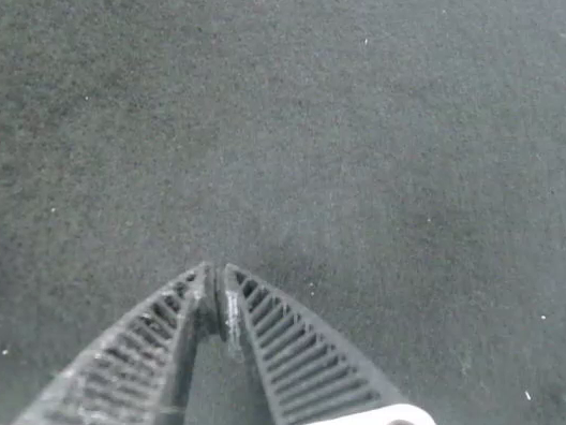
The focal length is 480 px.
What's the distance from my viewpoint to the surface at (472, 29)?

10 inches

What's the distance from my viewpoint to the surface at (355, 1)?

9 inches

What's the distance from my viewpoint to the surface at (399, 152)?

8 inches

